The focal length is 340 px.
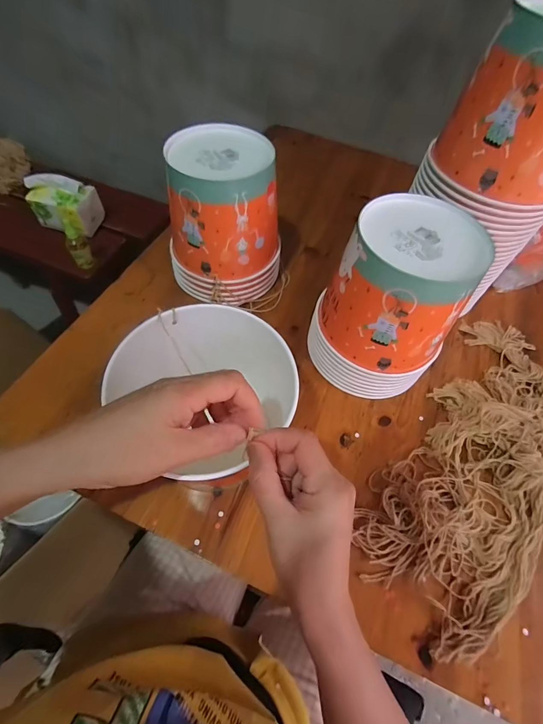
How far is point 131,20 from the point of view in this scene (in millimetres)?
790

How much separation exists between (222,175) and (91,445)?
0.333m

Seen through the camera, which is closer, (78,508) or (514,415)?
(514,415)

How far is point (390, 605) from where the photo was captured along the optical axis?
1.075ft

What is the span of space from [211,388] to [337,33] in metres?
0.859

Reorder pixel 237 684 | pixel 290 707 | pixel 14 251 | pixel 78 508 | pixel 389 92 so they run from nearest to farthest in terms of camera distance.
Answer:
pixel 237 684 → pixel 290 707 → pixel 78 508 → pixel 389 92 → pixel 14 251

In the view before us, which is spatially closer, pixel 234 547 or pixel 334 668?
pixel 334 668

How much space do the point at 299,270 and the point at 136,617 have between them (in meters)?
0.528

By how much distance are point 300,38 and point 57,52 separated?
623 millimetres

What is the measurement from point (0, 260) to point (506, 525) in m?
1.465

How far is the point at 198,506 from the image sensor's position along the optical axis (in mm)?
365

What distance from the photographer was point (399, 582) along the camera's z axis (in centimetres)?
33.6

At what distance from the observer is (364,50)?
0.699 metres

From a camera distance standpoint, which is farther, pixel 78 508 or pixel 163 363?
pixel 78 508

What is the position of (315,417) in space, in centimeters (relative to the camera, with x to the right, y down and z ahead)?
(5.5, 7.0, 42.6)

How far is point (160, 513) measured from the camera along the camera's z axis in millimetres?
358

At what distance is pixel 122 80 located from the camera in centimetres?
87.7

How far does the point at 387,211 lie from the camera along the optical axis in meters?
0.350

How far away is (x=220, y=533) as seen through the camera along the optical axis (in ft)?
1.154

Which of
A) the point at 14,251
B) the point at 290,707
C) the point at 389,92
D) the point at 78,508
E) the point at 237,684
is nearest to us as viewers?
the point at 237,684

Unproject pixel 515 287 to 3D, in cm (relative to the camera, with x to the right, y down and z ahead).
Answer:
(40.6, -12.4, 56.7)

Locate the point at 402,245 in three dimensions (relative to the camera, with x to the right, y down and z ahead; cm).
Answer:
(12.8, -11.4, 33.4)

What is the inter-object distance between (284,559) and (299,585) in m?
0.017
